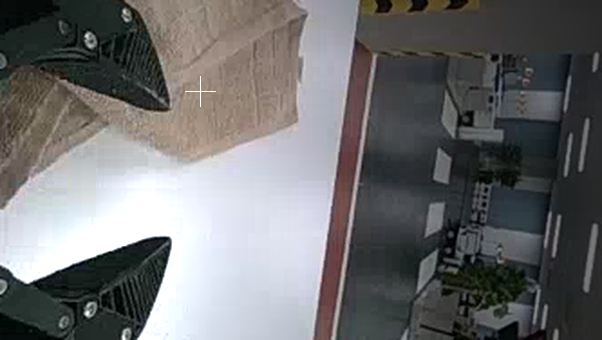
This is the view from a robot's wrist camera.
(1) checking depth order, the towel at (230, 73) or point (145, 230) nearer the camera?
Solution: point (145, 230)
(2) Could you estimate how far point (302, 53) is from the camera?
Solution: 16.6 in
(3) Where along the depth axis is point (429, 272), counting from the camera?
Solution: 282.9 in
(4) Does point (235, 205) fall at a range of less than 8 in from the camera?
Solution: nope
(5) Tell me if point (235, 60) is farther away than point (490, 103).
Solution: nope
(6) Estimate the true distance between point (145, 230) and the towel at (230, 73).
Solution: 5.5 in
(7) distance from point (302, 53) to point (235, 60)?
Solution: 4.6 in
